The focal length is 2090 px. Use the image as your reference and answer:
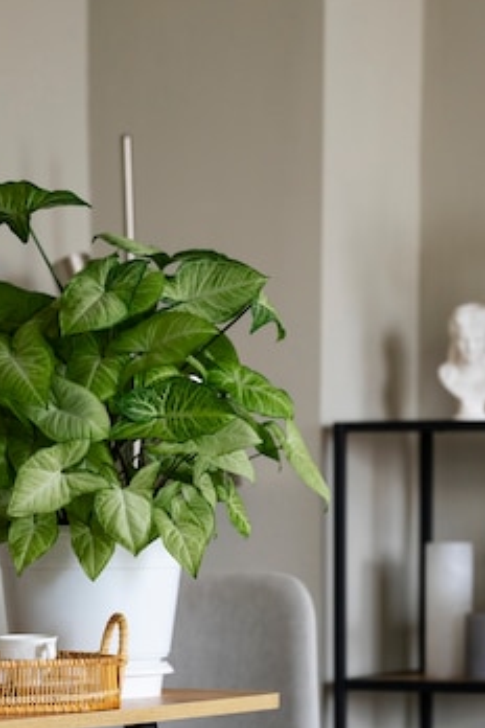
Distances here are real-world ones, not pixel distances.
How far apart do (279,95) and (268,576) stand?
3.35 feet

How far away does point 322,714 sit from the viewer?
3813 millimetres

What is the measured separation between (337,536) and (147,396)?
1212mm

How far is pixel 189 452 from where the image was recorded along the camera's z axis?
2.62 meters

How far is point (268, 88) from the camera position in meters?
3.88

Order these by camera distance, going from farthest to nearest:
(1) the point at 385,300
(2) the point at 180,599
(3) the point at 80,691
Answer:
(1) the point at 385,300, (2) the point at 180,599, (3) the point at 80,691

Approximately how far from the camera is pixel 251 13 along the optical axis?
3.92 meters

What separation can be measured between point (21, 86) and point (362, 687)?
1.28m

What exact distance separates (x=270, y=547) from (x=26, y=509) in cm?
139

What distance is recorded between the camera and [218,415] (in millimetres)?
2615

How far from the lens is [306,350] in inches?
150

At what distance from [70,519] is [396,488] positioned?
57.4 inches

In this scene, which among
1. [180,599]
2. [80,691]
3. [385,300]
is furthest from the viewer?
[385,300]

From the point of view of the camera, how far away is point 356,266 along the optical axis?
3.90 m

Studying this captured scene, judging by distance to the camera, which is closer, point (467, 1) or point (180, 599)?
point (180, 599)

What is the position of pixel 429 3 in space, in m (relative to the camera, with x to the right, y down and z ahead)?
(0.37, -0.71, 4.12)

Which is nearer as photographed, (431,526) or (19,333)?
(19,333)

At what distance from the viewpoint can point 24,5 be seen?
3932 millimetres

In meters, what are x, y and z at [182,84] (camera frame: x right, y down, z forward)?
(-0.11, -0.53, 3.99)

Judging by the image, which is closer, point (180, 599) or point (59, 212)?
point (180, 599)

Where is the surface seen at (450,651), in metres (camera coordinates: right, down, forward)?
(0.37, 0.52, 3.74)

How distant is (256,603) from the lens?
3267 mm

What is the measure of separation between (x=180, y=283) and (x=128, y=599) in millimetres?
409
